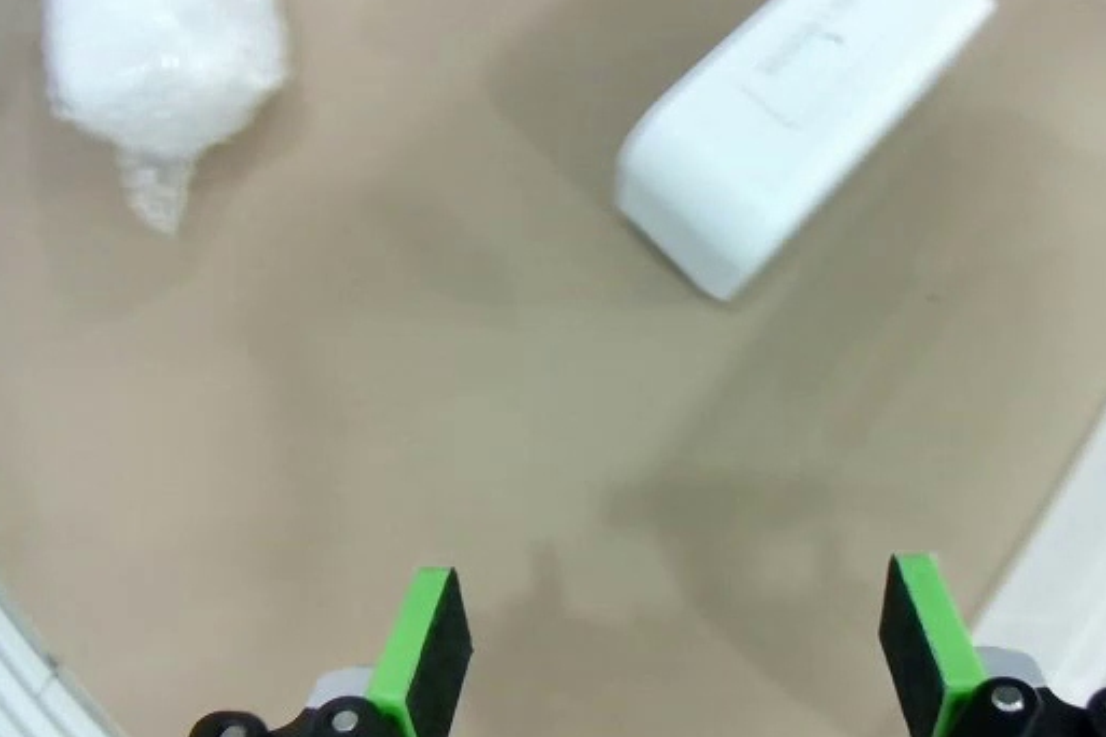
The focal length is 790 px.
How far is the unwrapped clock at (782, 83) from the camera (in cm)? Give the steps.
Physical size ≈ 5.1 cm
Edges: (731, 37), (863, 158)
Apparent size = √((863 - 731)² + (158 - 37)²) = 179 px
Distance from the camera = focal length · physical size / apparent size = 790 · 5.1 / 179 = 22.5 cm
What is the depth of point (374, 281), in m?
0.261
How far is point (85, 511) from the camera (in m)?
0.238
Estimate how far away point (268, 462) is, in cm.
25.0
